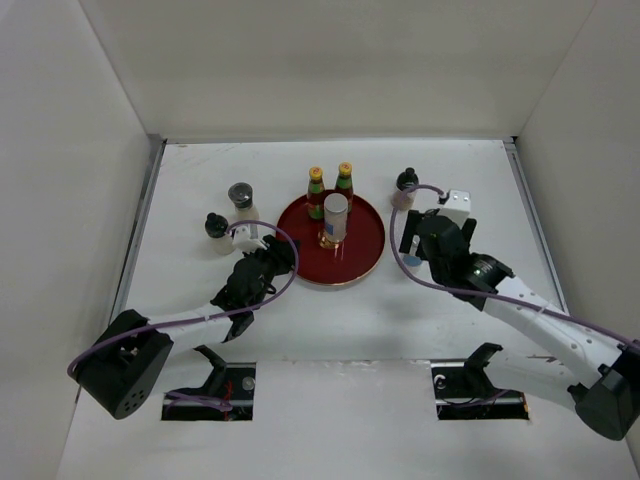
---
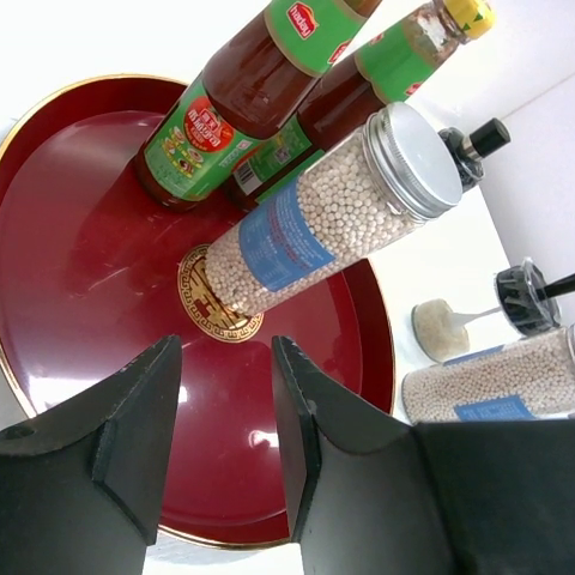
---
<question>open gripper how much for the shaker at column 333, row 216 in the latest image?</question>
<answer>2.1in or so.</answer>
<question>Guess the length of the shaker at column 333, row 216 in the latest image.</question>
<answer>I make the shaker at column 333, row 216 in the latest image about 6.1in.</answer>
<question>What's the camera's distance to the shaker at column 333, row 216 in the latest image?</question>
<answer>It's roughly 9.0in from the lens.</answer>
